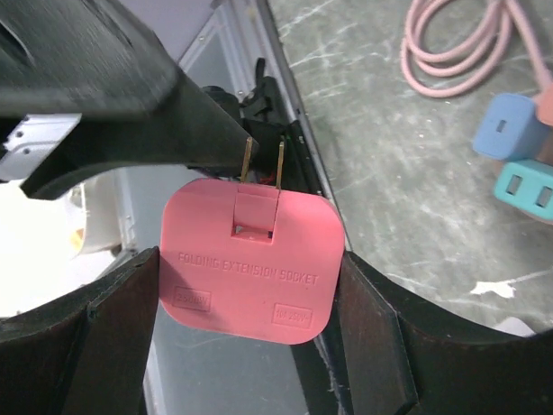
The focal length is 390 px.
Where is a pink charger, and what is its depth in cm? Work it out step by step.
Pixel: (253, 242)
Edge pixels: (235, 334), (262, 185)
Size in pixels = sqrt((262 - 235)^2 + (334 - 185)^2) = 151 px
Physical size: about 5.6 cm
Depth = focal length * physical size / size in pixels = 390 * 5.6 / 151 = 14.5 cm
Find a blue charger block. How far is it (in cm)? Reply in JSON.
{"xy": [542, 189], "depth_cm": 23.3}
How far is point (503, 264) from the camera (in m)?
0.32
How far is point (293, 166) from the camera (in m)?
0.48
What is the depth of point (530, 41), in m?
0.30
